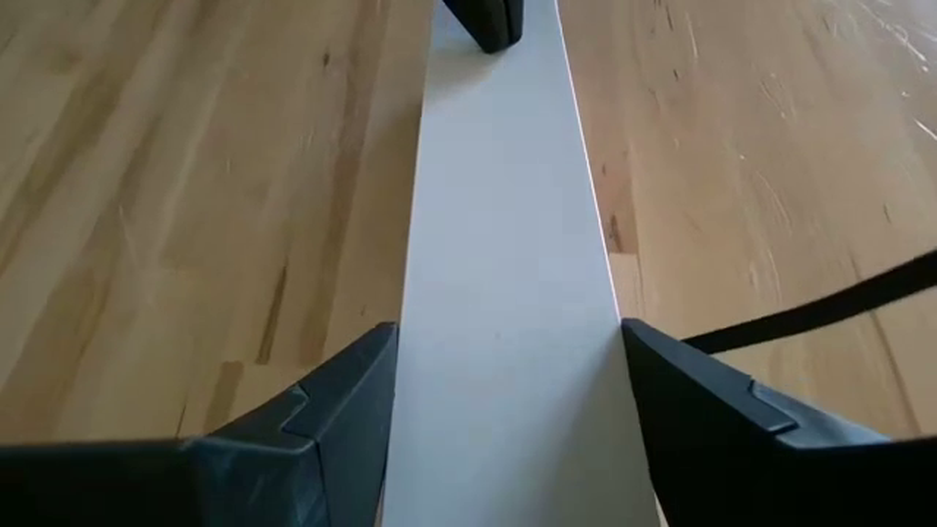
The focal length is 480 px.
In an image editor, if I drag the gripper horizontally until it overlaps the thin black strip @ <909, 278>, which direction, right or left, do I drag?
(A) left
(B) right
B

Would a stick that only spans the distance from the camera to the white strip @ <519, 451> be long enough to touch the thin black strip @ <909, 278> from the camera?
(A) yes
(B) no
B

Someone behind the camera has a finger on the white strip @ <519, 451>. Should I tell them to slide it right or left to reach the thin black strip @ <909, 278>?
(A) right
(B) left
A

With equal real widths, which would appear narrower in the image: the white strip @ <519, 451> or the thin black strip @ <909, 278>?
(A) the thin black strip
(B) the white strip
A

